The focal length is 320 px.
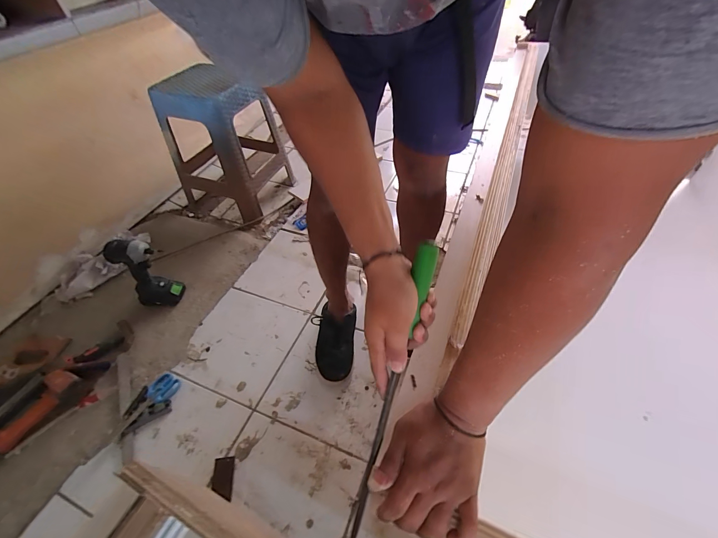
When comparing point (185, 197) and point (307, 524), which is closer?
point (307, 524)

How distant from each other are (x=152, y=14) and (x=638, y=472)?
250.0 cm

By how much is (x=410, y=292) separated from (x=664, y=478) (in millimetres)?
1022

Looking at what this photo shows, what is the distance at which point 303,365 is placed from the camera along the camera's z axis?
0.847 metres

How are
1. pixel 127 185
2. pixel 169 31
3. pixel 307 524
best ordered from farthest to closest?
1. pixel 169 31
2. pixel 127 185
3. pixel 307 524

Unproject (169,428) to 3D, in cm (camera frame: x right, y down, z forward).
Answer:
(-45.5, 38.2, 76.1)

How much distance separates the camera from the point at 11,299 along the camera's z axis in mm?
972

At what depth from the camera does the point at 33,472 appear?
0.703 metres

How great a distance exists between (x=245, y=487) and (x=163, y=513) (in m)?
0.423

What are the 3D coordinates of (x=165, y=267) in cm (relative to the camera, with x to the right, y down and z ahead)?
(-62.6, -0.6, 102.5)

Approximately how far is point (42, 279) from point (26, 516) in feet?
2.386

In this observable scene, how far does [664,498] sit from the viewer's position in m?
0.803

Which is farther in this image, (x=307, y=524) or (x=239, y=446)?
(x=239, y=446)

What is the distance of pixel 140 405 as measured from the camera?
0.788 m

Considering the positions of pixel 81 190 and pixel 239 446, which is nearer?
pixel 239 446

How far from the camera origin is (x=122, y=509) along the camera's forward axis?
0.354m

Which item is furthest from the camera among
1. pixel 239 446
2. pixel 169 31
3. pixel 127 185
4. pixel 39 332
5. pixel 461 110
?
pixel 169 31

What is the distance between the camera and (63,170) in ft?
3.613

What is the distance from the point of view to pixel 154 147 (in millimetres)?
1428

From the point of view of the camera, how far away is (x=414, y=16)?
0.905ft

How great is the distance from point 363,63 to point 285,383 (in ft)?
2.371

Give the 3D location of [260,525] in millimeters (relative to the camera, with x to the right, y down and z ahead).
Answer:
(-199, 517, 638)

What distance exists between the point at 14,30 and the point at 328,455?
6.046ft
